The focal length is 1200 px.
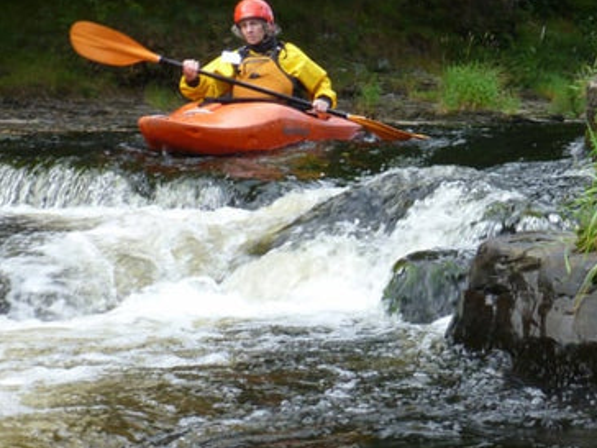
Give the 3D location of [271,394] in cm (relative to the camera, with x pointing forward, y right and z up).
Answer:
(429, -10, -61)

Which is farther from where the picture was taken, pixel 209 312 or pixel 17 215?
pixel 17 215

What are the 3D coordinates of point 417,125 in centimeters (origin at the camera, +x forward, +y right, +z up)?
(1169, 116, 96)

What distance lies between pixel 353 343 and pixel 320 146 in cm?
416

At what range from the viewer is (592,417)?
13.2 feet

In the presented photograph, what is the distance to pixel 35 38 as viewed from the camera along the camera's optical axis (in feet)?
46.8

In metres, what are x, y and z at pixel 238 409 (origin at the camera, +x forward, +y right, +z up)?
(4.11, -0.20, -0.63)

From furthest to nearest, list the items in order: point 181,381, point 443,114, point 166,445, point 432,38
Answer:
1. point 432,38
2. point 443,114
3. point 181,381
4. point 166,445

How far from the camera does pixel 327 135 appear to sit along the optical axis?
9.26m

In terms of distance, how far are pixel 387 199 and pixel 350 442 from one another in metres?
3.11

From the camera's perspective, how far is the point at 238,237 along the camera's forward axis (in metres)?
6.84

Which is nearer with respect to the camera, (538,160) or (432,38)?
(538,160)

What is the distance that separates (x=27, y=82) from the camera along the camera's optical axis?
1352cm

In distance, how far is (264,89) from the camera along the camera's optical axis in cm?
881

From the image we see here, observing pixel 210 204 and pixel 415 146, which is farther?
pixel 415 146

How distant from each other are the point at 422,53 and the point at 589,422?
41.7 ft

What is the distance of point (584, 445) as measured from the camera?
12.2ft

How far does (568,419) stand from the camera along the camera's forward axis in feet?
13.2

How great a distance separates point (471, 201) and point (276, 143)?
265cm

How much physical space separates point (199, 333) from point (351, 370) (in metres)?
0.94

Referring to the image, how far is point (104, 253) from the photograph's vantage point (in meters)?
6.49

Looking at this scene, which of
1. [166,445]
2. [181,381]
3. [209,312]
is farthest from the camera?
[209,312]

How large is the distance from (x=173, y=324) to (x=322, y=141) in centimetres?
390
